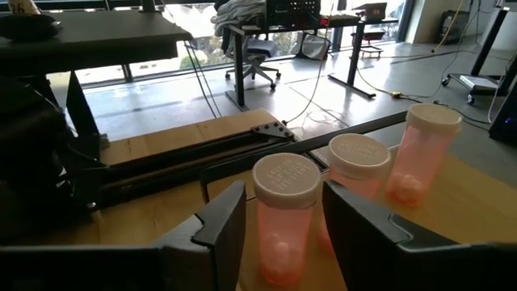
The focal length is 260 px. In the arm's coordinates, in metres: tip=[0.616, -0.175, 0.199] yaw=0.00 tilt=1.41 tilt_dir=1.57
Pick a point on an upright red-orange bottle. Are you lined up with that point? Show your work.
Upright red-orange bottle: pixel (282, 222)
Where the gripper would land if it went straight down: (289, 190)
Offset right in the picture ≈ -0.004 m
Offset up in the picture ≈ -0.011 m
Picture right, in the arm's axes = (cos(yaw), sin(yaw)) = (cos(0.00), sin(0.00)) = (1.000, 0.000)
Picture up, in the arm's axes = (-sin(yaw), cos(yaw)) = (0.000, 1.000)
Move = offset right · picture right + offset up · picture up = -0.004 · (1.000, 0.000) + (-0.011) · (0.000, 1.000) = (-0.004, -0.011) m
Target = tip + move = (0.616, -0.175) + (-0.004, -0.011) = (0.612, -0.186) m
Distance to move = √((-0.004)² + (-0.011)²) = 0.012 m
Lined up (within 0.02 m)? 0.012 < 0.02, so yes
